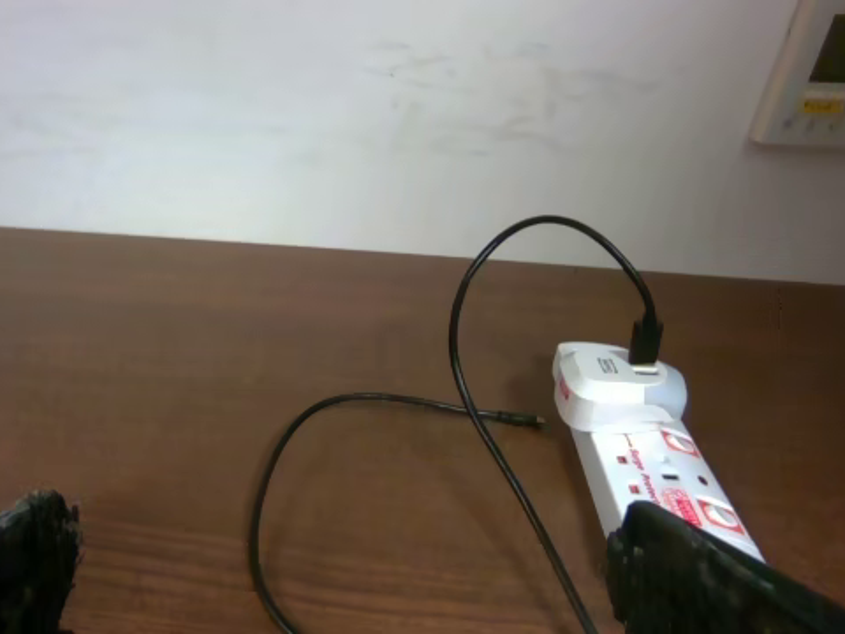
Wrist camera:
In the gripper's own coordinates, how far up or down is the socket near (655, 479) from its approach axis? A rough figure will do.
Move 14 cm down.
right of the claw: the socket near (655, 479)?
Yes.
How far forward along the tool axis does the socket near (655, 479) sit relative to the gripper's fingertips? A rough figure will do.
17 cm ahead.
